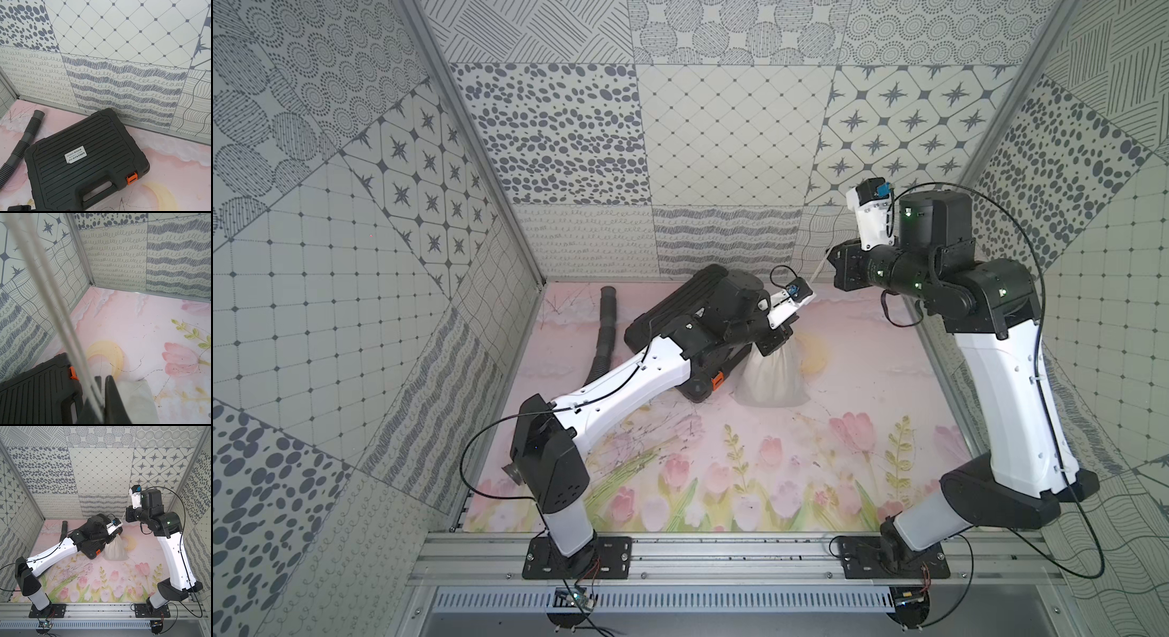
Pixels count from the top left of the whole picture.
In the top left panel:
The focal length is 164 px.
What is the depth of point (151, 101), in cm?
58.3
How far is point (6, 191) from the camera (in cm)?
59.7
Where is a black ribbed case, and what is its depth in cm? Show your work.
Position in the image: (83, 163)
Edges: (32, 193), (130, 135)
Span in pixels = √((130 − 32)² + (193 − 135)²) = 114 px
Real span ≈ 35.9 cm
Distance = focal length × real span / span in pixels = 164 × 35.9 / 114 = 51.6 cm
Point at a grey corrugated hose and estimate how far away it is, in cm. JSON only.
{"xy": [13, 161], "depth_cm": 61.9}
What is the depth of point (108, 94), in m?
0.638
